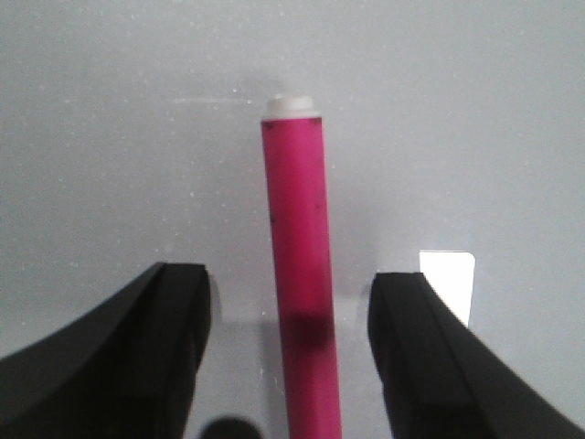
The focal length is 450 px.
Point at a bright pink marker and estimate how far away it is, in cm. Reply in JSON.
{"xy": [291, 123], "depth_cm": 11.0}
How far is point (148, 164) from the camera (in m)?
0.124
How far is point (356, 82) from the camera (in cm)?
12.6
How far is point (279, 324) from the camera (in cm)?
12.7
